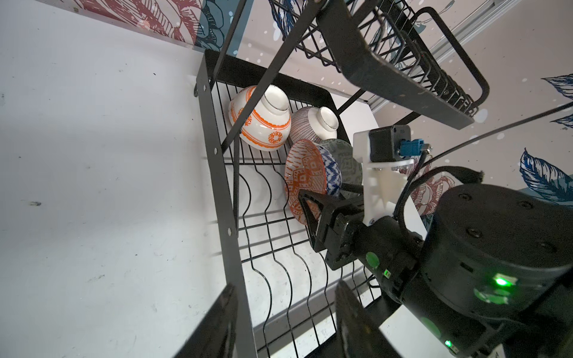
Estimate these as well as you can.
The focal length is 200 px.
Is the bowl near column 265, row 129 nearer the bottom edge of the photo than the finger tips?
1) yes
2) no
2

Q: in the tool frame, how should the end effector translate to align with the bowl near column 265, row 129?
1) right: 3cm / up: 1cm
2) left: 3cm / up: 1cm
2

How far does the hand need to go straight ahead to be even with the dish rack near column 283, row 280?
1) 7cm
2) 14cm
2

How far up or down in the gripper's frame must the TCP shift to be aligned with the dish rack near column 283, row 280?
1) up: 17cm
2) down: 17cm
2

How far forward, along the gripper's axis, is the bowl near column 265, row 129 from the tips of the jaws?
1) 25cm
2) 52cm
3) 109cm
1

